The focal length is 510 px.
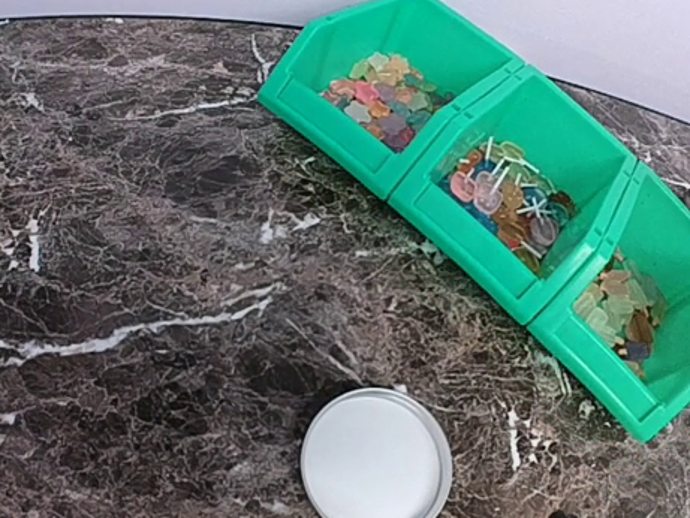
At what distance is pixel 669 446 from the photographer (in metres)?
0.330

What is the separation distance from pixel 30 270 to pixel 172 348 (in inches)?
3.98

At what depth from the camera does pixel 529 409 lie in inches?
12.29

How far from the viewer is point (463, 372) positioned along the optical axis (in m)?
0.313

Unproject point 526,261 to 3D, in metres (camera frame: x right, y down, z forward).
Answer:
(0.131, 0.001, 0.356)

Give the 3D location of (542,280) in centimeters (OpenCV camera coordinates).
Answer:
(12.3, 1.3, 30.3)

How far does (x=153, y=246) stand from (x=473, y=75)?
298mm

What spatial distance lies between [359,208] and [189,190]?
0.385 feet

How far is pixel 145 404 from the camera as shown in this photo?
0.248 metres

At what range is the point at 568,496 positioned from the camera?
0.940 feet

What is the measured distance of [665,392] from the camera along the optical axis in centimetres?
29.4

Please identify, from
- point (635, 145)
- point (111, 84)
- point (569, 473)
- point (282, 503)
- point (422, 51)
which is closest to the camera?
point (282, 503)

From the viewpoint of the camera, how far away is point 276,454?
25.5 cm

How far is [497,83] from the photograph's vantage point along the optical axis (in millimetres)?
355

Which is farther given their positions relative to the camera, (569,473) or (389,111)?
(389,111)

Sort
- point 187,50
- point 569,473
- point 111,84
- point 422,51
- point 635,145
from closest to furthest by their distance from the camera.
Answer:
point 569,473 < point 111,84 < point 187,50 < point 422,51 < point 635,145

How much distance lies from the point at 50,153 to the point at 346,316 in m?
0.231

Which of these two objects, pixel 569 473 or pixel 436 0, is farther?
pixel 436 0

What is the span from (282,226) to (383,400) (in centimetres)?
12.9

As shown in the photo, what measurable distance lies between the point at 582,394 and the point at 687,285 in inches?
6.24

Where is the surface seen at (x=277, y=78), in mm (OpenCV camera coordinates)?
(-46, -126, 341)

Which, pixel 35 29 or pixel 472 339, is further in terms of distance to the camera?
pixel 35 29

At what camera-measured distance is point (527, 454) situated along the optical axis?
29.4 cm
